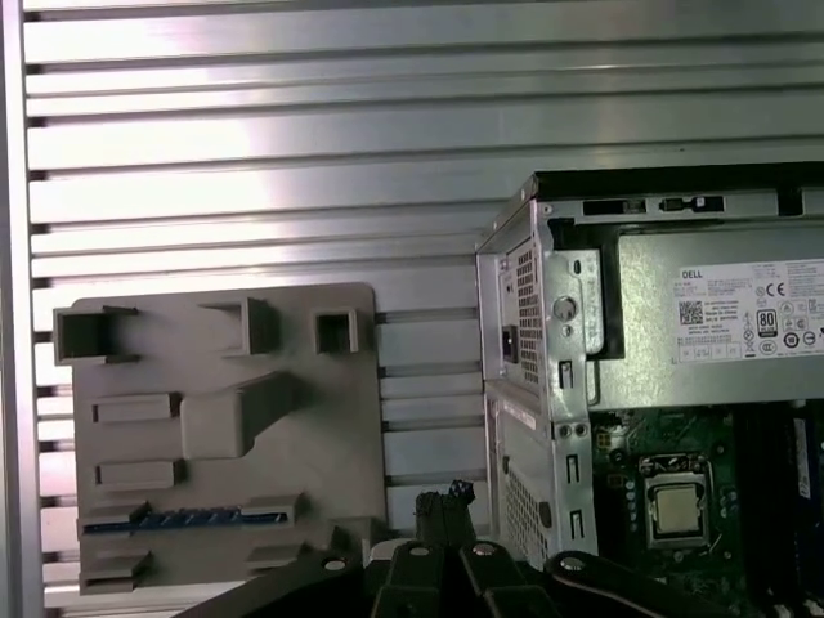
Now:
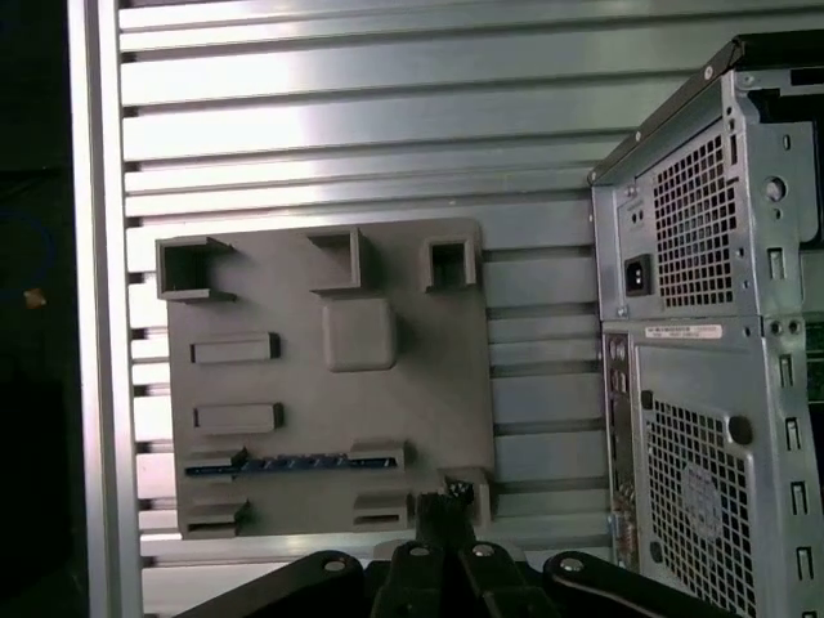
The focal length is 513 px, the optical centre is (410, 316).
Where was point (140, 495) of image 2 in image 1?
[45, 548]
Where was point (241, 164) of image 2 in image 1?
[146, 227]
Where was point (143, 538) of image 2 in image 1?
[47, 590]
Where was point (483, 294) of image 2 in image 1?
[376, 354]
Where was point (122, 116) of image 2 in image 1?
[29, 179]
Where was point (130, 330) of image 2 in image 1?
[36, 387]
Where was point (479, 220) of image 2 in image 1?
[372, 284]
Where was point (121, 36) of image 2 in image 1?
[28, 101]
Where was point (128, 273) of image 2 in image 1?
[34, 333]
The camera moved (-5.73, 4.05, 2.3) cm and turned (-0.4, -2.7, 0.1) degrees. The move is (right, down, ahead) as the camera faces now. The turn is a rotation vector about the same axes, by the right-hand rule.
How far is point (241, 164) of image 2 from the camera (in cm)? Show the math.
Match in image 1: (146, 227)
Lens distortion: small
With the camera's turn undone = (146, 227) rotated by (0.4, 2.7, -0.1) degrees = (175, 226)
Disparity in x = 175 - 241 = -66 px
Pixels from centre = 175 - 410 = -235 px
Depth = (focal length * move right - pixels from centre * move ahead) / disparity = (513 * (-5.73) - (-235) * 2.3) / (-66) = (-2939.49 - (-540.5)) / (-66) = -2398.99 / (-66) = 36.3 cm
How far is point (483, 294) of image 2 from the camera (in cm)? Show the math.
Match in image 1: (376, 354)
Lens distortion: small
With the camera's turn undone = (376, 354) rotated by (0.4, 2.7, -0.1) degrees = (400, 350)
Disparity in x = 400 - 483 = -83 px
Pixels from centre = 400 - 410 = -10 px
Depth = (focal length * move right - pixels from centre * move ahead) / disparity = (513 * (-5.73) - (-10) * 2.3) / (-83) = (-2939.49 - (-23)) / (-83) = -2916.49 / (-83) = 35.1 cm
